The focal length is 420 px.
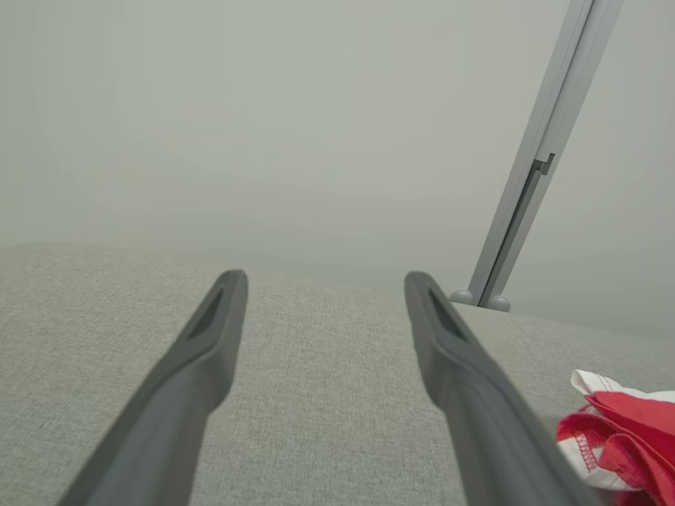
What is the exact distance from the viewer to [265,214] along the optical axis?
0.71 m

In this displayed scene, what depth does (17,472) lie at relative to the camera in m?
0.20

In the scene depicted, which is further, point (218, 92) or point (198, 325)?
point (218, 92)

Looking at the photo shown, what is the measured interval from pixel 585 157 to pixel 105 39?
0.76 m

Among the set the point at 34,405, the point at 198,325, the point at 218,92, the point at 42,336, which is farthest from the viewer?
the point at 218,92

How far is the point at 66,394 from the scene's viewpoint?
0.25 m

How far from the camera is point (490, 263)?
0.72m

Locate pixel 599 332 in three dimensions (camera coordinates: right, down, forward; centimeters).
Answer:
(28.8, 8.8, 45.0)

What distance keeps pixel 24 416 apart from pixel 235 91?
1.744ft

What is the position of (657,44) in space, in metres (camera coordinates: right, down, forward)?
(0.452, -0.296, 0.567)

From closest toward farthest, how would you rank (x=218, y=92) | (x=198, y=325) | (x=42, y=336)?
(x=198, y=325)
(x=42, y=336)
(x=218, y=92)

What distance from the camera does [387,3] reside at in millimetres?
573

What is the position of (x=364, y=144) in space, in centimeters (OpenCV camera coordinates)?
(4.1, -17.2, 65.5)

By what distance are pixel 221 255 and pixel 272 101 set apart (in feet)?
0.94

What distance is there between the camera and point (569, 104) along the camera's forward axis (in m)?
0.61

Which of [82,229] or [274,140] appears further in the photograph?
[82,229]

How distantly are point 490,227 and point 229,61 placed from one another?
19.36 inches

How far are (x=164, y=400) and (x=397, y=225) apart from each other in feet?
2.15

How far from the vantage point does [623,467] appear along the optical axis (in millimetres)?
205

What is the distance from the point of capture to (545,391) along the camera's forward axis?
319 mm

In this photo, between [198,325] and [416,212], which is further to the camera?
[416,212]

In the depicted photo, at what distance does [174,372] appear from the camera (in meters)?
0.07

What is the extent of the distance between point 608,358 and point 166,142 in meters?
0.68
